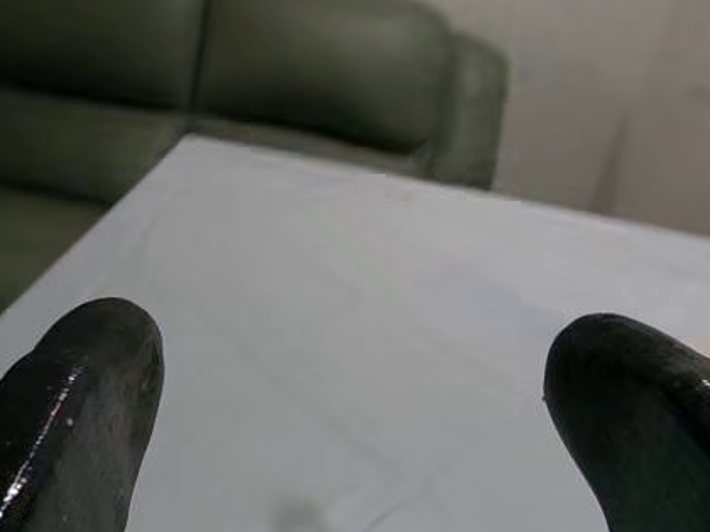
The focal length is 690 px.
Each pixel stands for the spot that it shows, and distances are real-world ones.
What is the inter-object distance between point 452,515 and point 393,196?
481 millimetres

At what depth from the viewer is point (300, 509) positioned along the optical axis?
216 mm

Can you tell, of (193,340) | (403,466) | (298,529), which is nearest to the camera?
(298,529)

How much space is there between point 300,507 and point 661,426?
16.0cm

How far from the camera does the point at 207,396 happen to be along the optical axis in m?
0.264

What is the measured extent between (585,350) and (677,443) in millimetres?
21

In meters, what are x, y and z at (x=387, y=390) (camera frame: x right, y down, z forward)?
(0.014, 0.056, 0.304)

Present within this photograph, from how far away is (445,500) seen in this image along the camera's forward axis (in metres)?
0.237

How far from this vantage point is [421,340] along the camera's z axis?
366 millimetres

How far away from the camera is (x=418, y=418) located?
0.942 feet

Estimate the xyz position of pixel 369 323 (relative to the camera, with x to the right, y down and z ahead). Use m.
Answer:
(0.007, 0.032, 0.370)

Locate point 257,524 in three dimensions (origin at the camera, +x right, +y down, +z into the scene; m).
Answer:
(-0.029, 0.079, 0.204)

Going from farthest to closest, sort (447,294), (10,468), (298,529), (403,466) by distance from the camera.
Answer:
(447,294), (403,466), (298,529), (10,468)

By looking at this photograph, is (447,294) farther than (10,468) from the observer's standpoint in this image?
Yes

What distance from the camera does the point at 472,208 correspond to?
0.712m

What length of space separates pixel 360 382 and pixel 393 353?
0.041 meters

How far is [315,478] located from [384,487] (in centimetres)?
2.4

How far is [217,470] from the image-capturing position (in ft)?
0.733

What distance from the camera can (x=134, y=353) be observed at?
0.089m

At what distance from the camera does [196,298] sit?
13.80 inches

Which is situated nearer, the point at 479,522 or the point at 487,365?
the point at 479,522

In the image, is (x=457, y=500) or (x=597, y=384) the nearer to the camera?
(x=597, y=384)

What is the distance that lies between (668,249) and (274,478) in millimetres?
613
